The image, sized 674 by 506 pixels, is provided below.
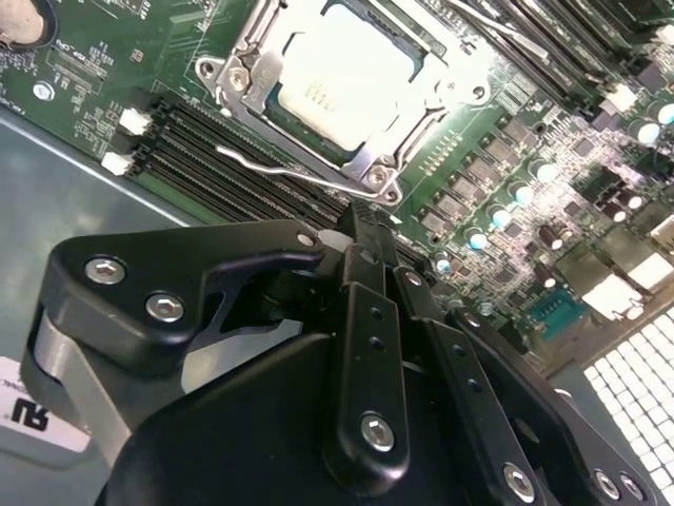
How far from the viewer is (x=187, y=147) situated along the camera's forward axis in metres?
0.18

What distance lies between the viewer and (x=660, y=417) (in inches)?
6.26

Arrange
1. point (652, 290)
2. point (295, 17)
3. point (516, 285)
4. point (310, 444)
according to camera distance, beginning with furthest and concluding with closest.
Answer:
point (516, 285)
point (652, 290)
point (295, 17)
point (310, 444)

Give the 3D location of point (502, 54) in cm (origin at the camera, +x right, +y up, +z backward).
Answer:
(6.5, 7.6, -16.0)

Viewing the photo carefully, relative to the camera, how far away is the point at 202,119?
6.77 inches

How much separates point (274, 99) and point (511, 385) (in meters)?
0.13

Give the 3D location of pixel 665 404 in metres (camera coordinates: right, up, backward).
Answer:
(0.128, -0.059, -0.160)

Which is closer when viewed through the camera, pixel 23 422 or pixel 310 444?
pixel 310 444

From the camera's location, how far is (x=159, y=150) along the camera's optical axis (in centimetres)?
17.8

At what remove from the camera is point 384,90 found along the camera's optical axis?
0.532ft

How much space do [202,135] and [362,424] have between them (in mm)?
151

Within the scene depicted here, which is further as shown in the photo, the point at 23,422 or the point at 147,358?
the point at 23,422

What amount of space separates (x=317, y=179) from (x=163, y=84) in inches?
2.91

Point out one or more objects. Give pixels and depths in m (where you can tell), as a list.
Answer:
- cpu cover (304, 132): 0.174 m
- wire locking lever (251, 164)

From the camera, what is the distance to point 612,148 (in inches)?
7.04

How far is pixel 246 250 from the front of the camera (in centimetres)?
9.5

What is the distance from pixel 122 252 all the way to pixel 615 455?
107 mm

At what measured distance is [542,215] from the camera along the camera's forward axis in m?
0.20
